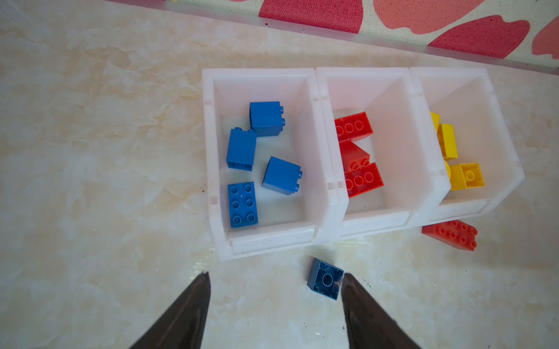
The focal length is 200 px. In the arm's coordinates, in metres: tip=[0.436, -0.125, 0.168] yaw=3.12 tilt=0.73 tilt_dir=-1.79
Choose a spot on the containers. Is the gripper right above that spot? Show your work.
Containers: at (272, 241)
Where the gripper would land: (257, 250)
Offset right in the picture ≈ 0.015 m
Offset up in the picture ≈ 0.008 m
Picture right, in the arm's axes = (cos(yaw), sin(yaw)) = (cos(3.12), sin(3.12)) = (-1.000, 0.022)
Picture up, in the arm's axes = (-sin(yaw), cos(yaw)) = (-0.022, -1.000)
Move = offset right · picture right + offset up · picture up = 0.015 · (-1.000, 0.022) + 0.008 · (-0.022, -1.000) = (-0.015, -0.008) m
Goal = tip + move = (0.436, -0.125) + (-0.015, -0.008) = (0.421, -0.133) m
Length of the move = √((-0.015)² + (-0.008)²) = 0.017 m
Lined up (within 0.02 m)? 0.017 < 0.02, so yes
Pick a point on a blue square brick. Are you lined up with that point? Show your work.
Blue square brick: at (325, 282)
Where the gripper would land: (257, 250)
Offset right in the picture ≈ 0.082 m
Offset up in the picture ≈ -0.037 m
Picture right, in the arm's axes = (cos(yaw), sin(yaw)) = (cos(3.12), sin(3.12)) = (-1.000, 0.022)
Picture up, in the arm's axes = (-sin(yaw), cos(yaw)) = (-0.022, -1.000)
Move = offset right · picture right + offset up · picture up = 0.082 · (-1.000, 0.022) + (-0.037) · (-0.022, -1.000) = (-0.081, 0.039) m
Goal = tip + move = (0.436, -0.125) + (-0.081, 0.039) = (0.355, -0.086) m
Length of the move = √((-0.081)² + 0.039²) = 0.090 m
Lined up (within 0.02 m)? 0.090 ≥ 0.02, so no
